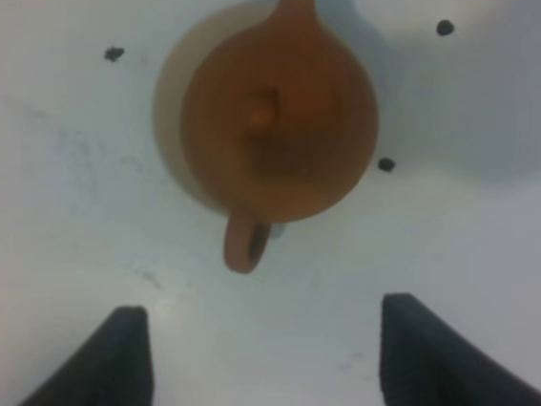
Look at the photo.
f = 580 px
Q1. Say which is nearer to the lens: the coaster @ (x=171, y=110) or the teapot @ (x=280, y=123).
A1. the teapot

Q2. the teapot @ (x=280, y=123), width
A2. 0.083 metres

